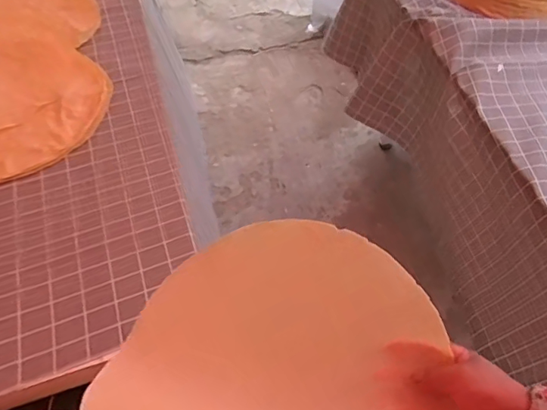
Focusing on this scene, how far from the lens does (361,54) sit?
147.7cm

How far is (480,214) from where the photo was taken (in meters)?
0.976

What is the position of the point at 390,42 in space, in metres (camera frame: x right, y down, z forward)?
(0.305, -0.424, 1.203)

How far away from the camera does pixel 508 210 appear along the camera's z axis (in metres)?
0.880

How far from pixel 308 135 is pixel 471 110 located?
1038mm

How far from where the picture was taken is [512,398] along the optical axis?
1.357 feet

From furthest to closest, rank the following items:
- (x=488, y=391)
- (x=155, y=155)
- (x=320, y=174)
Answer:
(x=320, y=174) → (x=155, y=155) → (x=488, y=391)

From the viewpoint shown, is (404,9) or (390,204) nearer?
(404,9)

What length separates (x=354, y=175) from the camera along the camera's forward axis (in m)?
1.778

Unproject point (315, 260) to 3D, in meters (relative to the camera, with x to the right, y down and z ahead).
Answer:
(0.048, 0.060, 0.528)

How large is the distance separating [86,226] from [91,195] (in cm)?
6.1

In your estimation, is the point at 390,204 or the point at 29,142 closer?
the point at 29,142

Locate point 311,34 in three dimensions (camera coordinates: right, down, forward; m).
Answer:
(0.195, -0.847, 2.347)

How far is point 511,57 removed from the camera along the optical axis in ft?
3.300

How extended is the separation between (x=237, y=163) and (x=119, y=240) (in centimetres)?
111.1

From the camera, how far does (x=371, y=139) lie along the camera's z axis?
188.6 cm

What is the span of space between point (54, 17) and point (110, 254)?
0.643 meters

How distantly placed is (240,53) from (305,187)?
85.9 cm

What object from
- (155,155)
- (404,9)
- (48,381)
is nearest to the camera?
(48,381)

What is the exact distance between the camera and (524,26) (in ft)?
3.308

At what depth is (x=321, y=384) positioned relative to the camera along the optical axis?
1.627ft

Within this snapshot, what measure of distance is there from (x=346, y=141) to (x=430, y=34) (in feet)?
2.670

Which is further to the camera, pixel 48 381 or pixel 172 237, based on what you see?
pixel 172 237
